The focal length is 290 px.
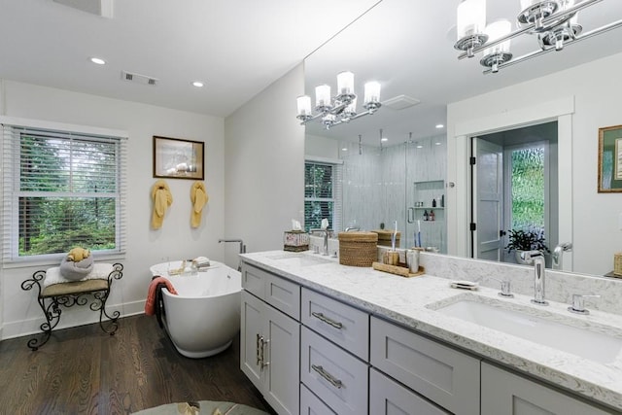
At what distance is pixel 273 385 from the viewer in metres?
1.75

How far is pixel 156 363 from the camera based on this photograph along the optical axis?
2.47 meters

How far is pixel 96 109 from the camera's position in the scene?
11.1ft

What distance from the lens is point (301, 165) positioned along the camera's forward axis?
8.52 ft

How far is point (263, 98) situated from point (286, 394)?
2.74 m

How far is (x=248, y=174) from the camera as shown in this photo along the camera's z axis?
3.54 m

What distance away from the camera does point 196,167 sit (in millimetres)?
4031

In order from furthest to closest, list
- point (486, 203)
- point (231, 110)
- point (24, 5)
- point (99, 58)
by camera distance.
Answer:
point (231, 110), point (99, 58), point (24, 5), point (486, 203)

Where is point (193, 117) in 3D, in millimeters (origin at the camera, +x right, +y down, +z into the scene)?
(-1596, -1232, 4020)

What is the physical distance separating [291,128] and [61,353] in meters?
2.91

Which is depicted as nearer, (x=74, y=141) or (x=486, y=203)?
(x=486, y=203)

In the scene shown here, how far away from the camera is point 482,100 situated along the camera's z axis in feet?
4.48

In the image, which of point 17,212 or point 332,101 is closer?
point 332,101

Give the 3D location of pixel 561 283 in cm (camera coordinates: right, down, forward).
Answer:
(95, 29, 112)

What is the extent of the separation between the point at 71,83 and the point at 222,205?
2.11 metres

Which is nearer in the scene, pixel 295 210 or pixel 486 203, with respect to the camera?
pixel 486 203

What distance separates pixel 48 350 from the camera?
272 centimetres

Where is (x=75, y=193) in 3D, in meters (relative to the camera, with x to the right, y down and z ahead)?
(-2.64, -0.15, 3.31)

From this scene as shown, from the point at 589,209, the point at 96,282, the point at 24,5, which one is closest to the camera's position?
the point at 589,209

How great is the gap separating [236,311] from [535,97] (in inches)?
96.7

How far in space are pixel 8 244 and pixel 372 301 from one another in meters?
3.79

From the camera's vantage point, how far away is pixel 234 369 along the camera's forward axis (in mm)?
2387

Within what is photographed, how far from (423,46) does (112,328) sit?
3.93m
